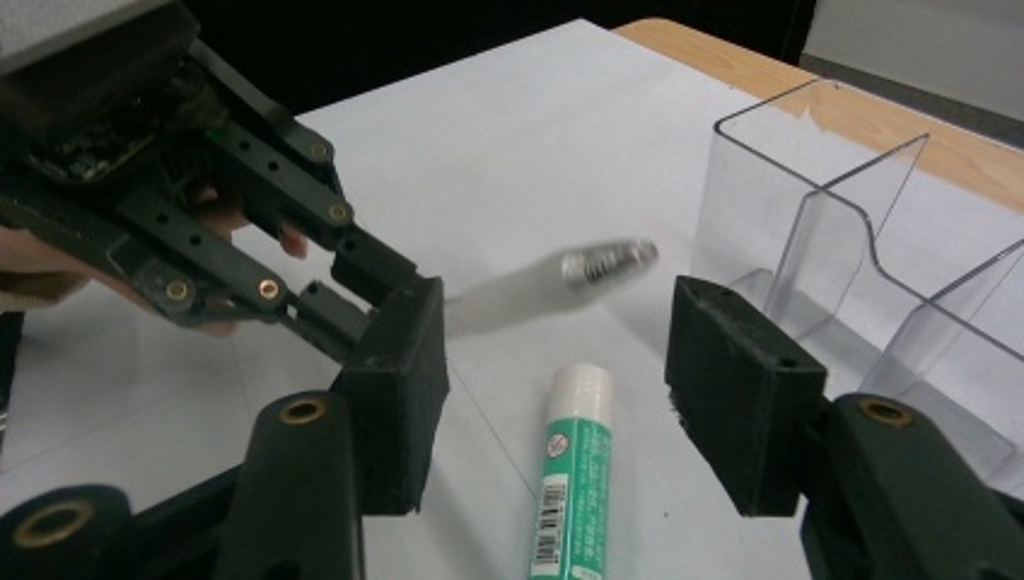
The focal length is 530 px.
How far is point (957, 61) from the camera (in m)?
1.32
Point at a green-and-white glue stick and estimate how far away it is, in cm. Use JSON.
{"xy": [563, 482], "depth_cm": 18.0}
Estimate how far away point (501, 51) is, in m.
0.49
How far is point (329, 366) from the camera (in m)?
0.26
